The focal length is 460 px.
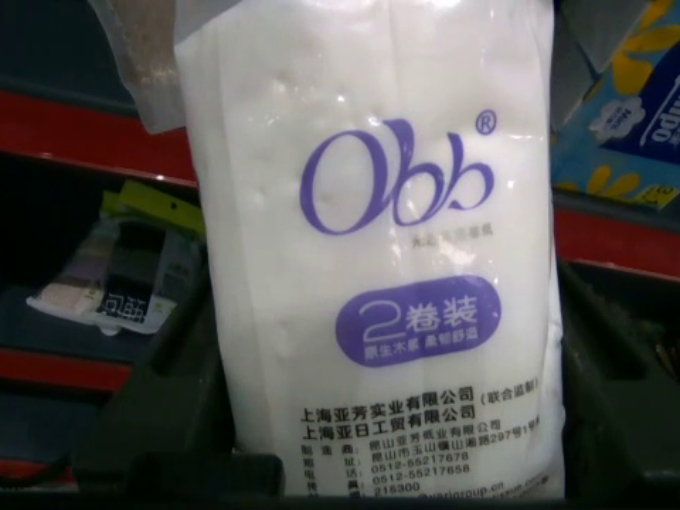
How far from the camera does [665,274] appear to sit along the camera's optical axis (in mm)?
379

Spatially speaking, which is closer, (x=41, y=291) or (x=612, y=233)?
(x=612, y=233)

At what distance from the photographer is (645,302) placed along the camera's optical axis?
781 millimetres

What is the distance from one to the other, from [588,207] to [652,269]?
3.22 inches

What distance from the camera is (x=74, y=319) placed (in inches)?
24.69

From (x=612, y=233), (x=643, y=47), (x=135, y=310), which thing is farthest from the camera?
(x=135, y=310)

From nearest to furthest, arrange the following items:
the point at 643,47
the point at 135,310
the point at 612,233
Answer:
the point at 643,47 < the point at 612,233 < the point at 135,310

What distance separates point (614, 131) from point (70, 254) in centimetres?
70.3

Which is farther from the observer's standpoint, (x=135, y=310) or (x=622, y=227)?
(x=135, y=310)

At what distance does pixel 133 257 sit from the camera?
653 millimetres

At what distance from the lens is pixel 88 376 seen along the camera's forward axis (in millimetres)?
624

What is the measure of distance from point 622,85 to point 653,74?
17 millimetres

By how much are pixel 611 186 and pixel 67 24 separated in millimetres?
428

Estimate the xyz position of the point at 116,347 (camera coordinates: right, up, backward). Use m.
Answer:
(-0.301, -0.125, -0.625)

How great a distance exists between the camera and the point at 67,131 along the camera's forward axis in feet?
0.984

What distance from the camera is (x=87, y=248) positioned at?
0.666 m

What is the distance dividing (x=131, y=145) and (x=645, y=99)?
33.1 cm

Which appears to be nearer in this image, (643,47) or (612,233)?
(643,47)

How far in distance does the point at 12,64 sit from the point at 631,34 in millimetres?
384

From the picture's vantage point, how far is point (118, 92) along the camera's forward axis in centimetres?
30.9

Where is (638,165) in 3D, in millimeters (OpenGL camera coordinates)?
(214, 65, -331)

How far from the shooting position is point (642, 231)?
369 millimetres

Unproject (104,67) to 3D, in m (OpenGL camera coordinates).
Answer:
(-0.166, 0.132, -0.325)
